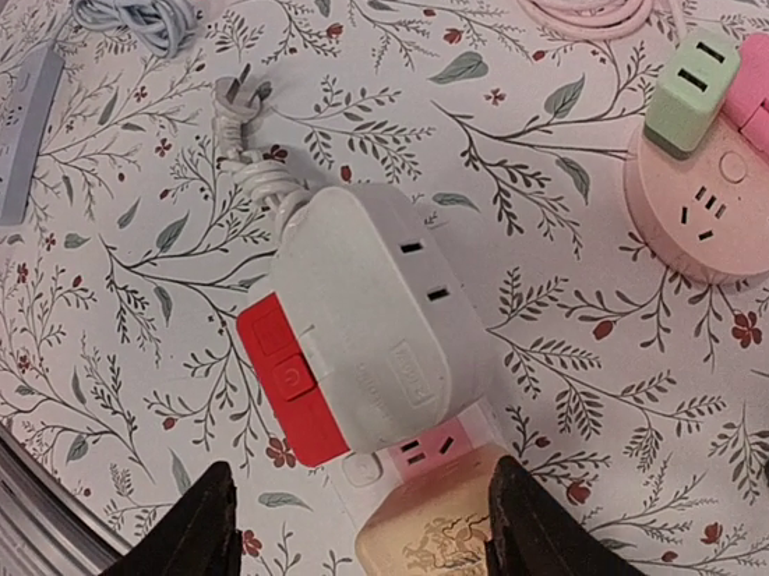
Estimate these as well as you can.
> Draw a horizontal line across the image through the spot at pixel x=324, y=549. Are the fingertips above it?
Yes.
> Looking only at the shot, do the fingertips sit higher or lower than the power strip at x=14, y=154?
The fingertips are lower in the shot.
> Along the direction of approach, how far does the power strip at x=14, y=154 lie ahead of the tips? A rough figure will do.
It's 28 centimetres.
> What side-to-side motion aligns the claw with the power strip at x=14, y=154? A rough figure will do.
30 centimetres left, more or less.
